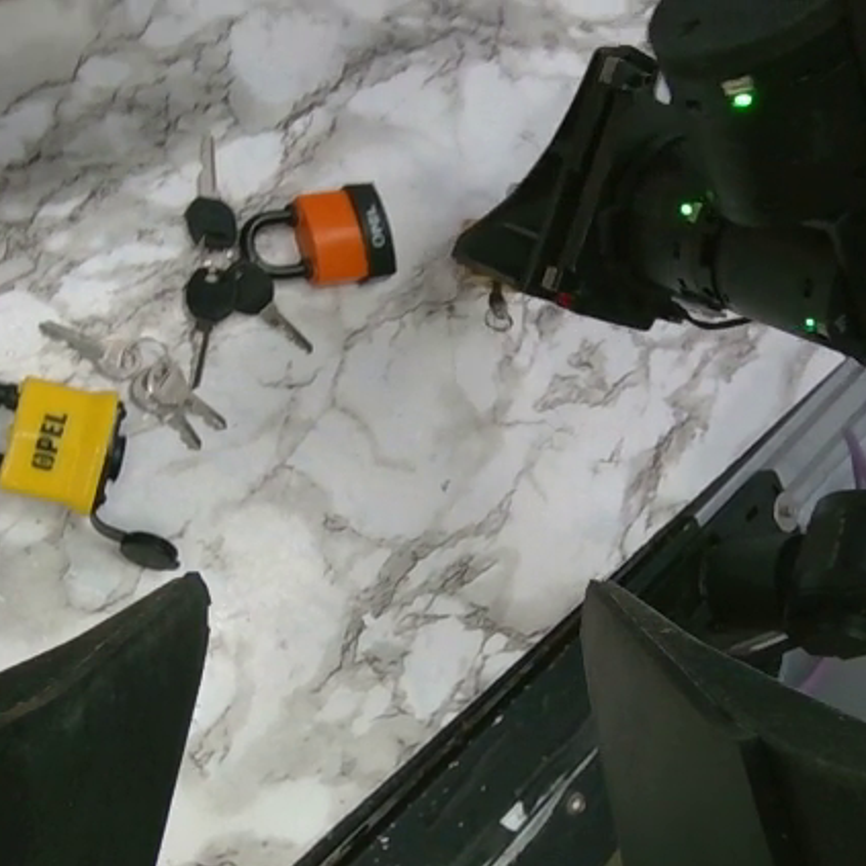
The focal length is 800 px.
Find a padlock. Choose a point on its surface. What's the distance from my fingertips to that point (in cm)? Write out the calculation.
Where the fingertips would meet: pixel (394, 600), depth ≈ 14.9 cm
Padlock: pixel (62, 457), depth ≈ 29.8 cm
Forward = object depth - fingertip depth = 29.8 - 14.9 = 14.9 cm
Right of the fingertips ≈ -13.0 cm
Down from the fingertips ≈ -3.4 cm
Total distance = √(forward² + right² + down²) = √(14.9² + (-13.0)² + (-3.4)²) = 20.1 cm
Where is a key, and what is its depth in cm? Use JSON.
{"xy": [252, 299], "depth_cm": 36.7}
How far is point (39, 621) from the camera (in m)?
0.32
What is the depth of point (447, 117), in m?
0.45
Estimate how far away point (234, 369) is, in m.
0.37
